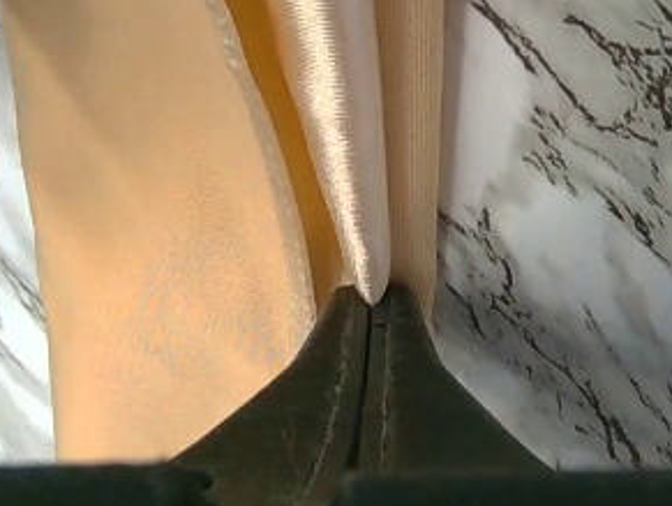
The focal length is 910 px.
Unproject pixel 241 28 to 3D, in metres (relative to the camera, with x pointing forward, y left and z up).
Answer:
(0.133, 0.014, 0.033)

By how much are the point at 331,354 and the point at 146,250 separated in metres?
0.073

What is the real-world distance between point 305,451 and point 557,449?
7.6 cm

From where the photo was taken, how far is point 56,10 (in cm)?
16.2

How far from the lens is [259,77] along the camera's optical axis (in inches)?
5.37

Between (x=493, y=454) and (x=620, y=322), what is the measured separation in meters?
0.053

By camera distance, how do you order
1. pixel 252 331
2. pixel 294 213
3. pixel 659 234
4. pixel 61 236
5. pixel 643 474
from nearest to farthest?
1. pixel 643 474
2. pixel 659 234
3. pixel 294 213
4. pixel 252 331
5. pixel 61 236

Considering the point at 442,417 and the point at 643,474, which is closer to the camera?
the point at 643,474

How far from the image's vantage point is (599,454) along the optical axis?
0.142 meters

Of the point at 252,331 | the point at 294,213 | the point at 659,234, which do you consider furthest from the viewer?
the point at 252,331

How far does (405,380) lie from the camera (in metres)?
0.103

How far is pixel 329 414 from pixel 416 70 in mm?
53

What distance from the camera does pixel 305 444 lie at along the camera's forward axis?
86mm

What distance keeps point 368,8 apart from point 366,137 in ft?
0.059

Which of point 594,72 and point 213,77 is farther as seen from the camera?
point 213,77

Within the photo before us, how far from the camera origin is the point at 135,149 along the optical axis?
0.546 ft

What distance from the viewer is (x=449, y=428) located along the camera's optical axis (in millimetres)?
88

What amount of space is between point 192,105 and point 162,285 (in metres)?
0.040

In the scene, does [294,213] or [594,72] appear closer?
[594,72]

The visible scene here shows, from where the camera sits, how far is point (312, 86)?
0.126 meters

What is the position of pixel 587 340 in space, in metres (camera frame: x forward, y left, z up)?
(0.133, -0.037, -0.013)

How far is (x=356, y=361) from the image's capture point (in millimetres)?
111

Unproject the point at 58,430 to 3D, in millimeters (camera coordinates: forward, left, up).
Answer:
(226, 66, -42)
